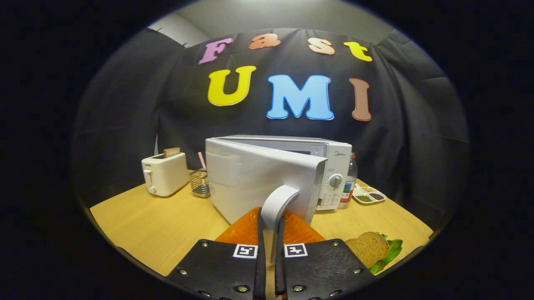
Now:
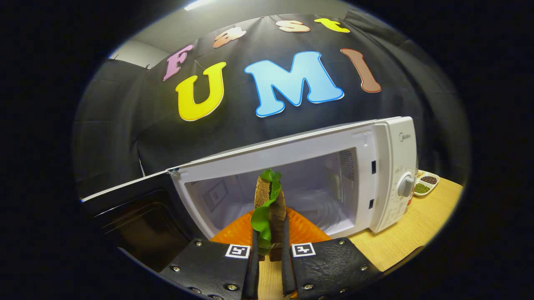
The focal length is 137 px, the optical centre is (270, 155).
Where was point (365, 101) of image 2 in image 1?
[349, 127]
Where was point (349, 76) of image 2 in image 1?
[345, 103]
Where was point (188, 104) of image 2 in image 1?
[217, 92]
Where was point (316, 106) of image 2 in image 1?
[310, 121]
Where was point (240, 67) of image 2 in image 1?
[266, 74]
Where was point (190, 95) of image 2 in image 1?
[220, 84]
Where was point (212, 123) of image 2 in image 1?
[231, 112]
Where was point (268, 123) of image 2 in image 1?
[273, 123]
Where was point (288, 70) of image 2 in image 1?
[300, 88]
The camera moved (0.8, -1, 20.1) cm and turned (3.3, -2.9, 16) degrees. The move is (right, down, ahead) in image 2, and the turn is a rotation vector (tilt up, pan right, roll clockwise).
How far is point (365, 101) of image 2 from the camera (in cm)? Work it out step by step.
In image 1: (349, 127)
Lens distortion: too large to triangulate
Depth by eye ~ 42.1 cm
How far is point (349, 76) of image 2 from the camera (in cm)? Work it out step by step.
In image 1: (345, 103)
Lens distortion: too large to triangulate
Depth by eye ~ 40.8 cm
